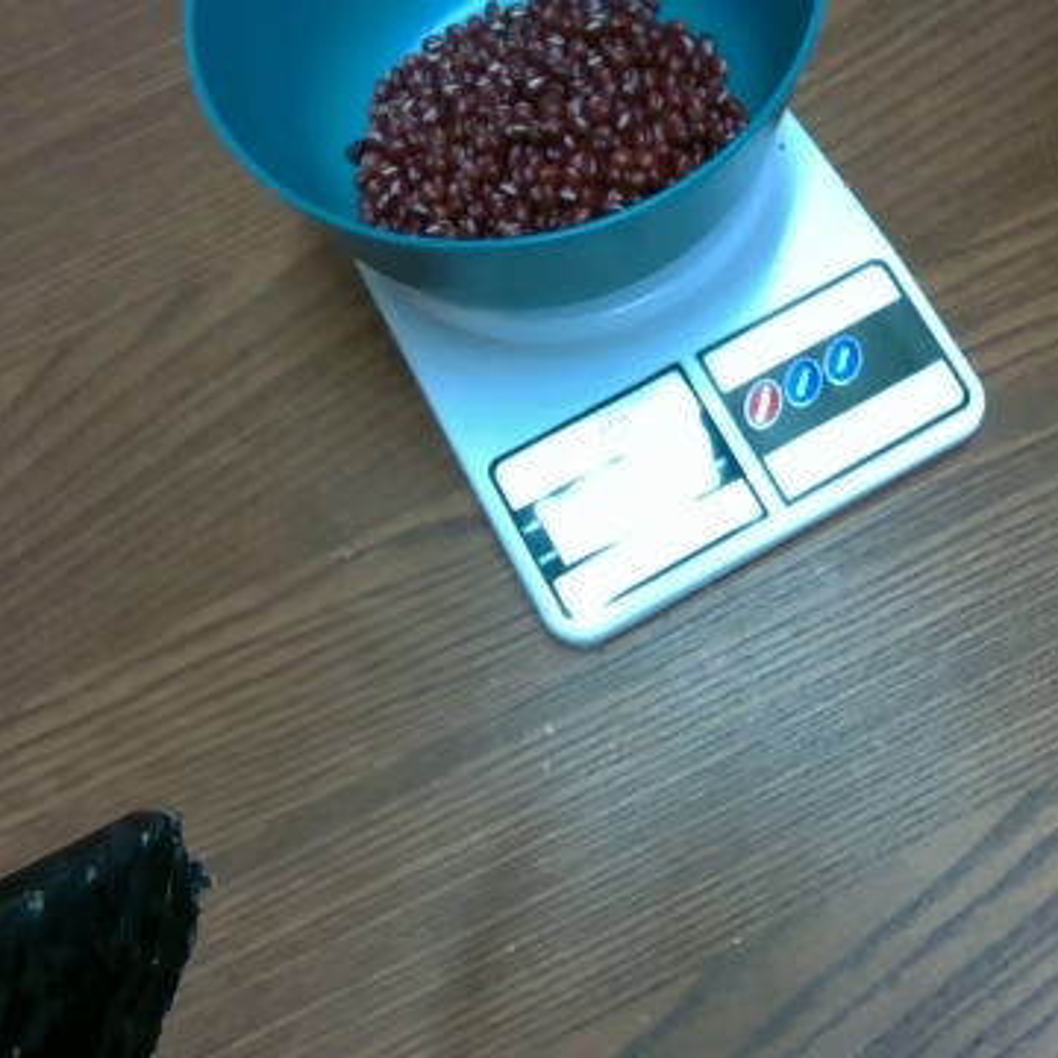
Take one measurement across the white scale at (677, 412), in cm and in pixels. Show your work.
Physical span ≈ 15.1 cm
Edges: (462, 466), (885, 242)
Span in the image = √((885 - 462)² + (466 - 242)²) = 479 px
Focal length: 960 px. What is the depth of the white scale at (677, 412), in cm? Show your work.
Distance from the camera = focal length · physical span / span in the image = 960 · 15.1 / 479 = 30.3 cm
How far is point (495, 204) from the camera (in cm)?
27.6
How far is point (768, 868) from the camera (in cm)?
27.1
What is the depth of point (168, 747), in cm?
29.4
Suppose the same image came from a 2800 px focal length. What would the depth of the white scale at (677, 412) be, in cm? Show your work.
Distance from the camera = focal length · physical span / span in the image = 2800 · 15.1 / 479 = 88.3 cm
